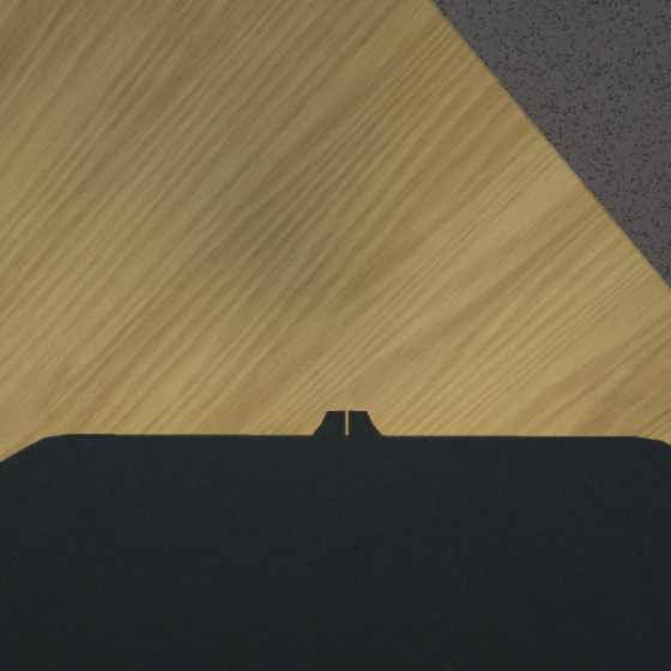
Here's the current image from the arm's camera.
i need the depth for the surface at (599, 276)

About 18.4 cm from the camera.

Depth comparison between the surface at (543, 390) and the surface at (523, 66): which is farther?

I'd go with the surface at (523, 66).

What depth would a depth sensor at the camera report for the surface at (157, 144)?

It's roughly 17.5 cm from the lens.

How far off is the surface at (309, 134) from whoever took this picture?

About 17.3 cm from the camera.

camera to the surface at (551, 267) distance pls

18.3 cm, roughly.

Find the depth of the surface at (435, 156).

About 17.4 cm from the camera.

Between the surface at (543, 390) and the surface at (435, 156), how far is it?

Roughly 11.5 cm in a straight line.

